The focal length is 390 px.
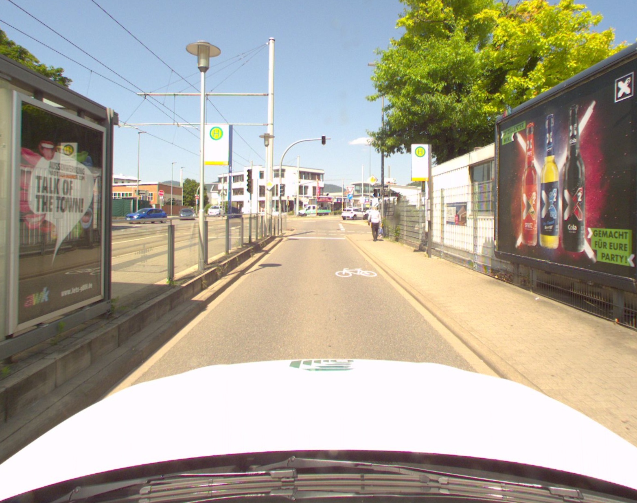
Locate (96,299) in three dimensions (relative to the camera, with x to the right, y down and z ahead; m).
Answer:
(-2.33, 0.49, 4.19)

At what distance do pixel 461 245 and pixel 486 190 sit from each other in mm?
1967

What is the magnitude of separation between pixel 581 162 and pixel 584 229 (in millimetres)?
916

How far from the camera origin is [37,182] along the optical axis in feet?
10.6

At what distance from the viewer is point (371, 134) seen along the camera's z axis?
18860 mm

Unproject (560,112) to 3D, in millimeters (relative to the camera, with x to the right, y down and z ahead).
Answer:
(3645, -2071, 5782)

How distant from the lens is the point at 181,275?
7046 mm

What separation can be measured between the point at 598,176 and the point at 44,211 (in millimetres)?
6258

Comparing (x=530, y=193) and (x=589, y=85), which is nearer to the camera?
(x=589, y=85)

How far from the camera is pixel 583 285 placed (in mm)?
6295

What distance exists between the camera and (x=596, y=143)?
16.6 feet

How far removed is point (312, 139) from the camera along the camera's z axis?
1027 inches

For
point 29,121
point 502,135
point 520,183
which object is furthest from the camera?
point 502,135

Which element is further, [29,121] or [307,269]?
[307,269]

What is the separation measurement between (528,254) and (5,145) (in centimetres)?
718

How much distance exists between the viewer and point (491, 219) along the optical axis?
841 centimetres

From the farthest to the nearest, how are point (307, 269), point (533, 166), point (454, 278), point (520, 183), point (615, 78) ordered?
1. point (307, 269)
2. point (454, 278)
3. point (520, 183)
4. point (533, 166)
5. point (615, 78)

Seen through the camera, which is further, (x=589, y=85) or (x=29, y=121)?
(x=589, y=85)

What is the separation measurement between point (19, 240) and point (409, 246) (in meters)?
13.7

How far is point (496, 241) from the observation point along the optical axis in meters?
8.08

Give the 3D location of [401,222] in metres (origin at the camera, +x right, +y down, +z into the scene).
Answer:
(3.73, -1.32, 17.76)

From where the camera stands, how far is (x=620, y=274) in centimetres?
473

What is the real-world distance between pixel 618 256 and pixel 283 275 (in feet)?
21.0
